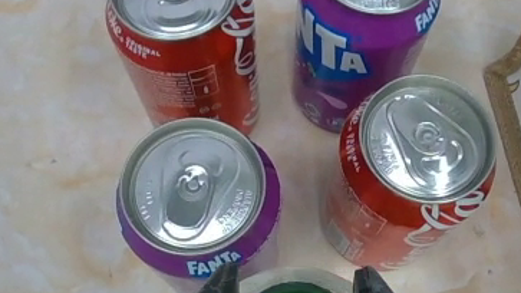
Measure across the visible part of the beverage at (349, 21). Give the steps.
Actual size ≈ 5.9 cm
Edges: (298, 19), (430, 26)
Size in the image = √((430 − 298)² + (26 − 19)²) = 132 px
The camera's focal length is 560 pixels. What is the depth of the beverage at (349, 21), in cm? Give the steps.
Distance = focal length × actual size / size in the image = 560 × 5.9 / 132 = 25.0 cm
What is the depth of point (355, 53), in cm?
25.1
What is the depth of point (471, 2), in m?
0.374
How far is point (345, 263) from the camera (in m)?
0.318
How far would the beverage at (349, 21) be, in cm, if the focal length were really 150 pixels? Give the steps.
Distance = focal length × actual size / size in the image = 150 × 5.9 / 132 = 6.7 cm
